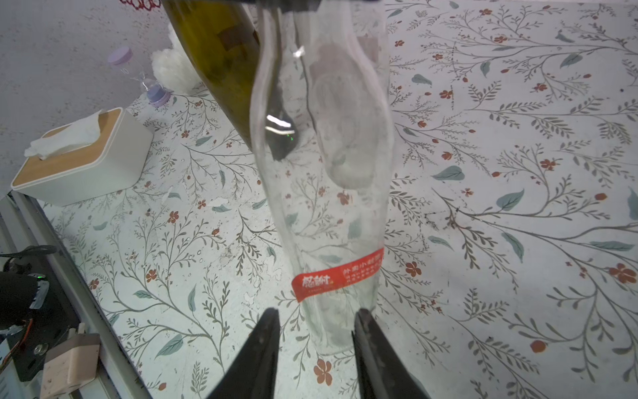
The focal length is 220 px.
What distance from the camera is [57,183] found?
0.356 metres

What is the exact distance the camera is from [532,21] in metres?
0.346

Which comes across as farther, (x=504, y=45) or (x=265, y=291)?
(x=504, y=45)

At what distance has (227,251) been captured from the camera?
0.943 feet

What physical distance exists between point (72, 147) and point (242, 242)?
33.9 cm

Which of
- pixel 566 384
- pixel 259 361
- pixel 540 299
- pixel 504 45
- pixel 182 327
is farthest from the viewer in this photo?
pixel 504 45

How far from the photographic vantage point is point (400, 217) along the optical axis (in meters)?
0.256

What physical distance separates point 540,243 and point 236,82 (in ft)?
1.116

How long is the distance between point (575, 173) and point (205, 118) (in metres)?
0.537

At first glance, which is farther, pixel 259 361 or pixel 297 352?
pixel 297 352

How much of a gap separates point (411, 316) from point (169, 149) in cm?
45.3

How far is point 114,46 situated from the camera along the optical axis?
51.8cm

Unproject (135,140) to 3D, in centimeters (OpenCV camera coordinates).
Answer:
(-32.3, -9.2, 39.9)

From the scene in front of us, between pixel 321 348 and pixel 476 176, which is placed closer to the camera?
pixel 321 348

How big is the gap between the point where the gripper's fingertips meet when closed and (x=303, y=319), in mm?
153

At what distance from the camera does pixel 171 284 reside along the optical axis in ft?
0.935

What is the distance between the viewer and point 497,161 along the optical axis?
0.259 metres

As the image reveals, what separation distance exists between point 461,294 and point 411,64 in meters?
0.328

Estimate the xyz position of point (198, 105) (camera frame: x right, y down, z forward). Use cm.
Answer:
(-24.0, -17.1, 45.6)

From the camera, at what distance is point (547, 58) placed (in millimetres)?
309

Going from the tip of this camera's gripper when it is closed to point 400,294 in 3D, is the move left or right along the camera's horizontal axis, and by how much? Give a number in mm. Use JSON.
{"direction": "right", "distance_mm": 83}

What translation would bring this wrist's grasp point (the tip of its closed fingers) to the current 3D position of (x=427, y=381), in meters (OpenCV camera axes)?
(0.093, 0.095, 0.092)

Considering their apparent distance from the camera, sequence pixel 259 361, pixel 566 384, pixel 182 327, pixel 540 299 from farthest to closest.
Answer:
pixel 182 327 > pixel 540 299 > pixel 566 384 > pixel 259 361

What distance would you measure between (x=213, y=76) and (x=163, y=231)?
0.731 feet

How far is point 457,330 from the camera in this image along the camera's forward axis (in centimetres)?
19.8

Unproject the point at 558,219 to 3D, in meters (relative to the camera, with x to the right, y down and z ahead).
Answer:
(0.238, 0.022, 0.218)

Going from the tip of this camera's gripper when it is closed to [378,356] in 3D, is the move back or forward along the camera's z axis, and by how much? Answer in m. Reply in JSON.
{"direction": "back", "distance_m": 0.028}
